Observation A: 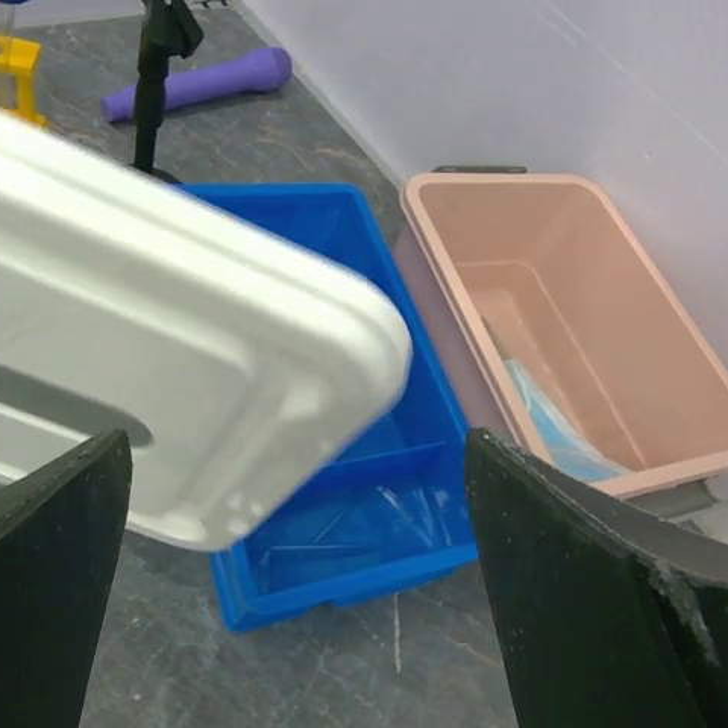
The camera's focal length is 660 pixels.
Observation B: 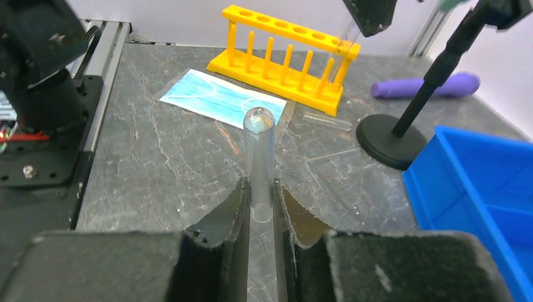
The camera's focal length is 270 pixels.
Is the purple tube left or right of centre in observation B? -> Right.
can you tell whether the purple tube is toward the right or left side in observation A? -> Left.
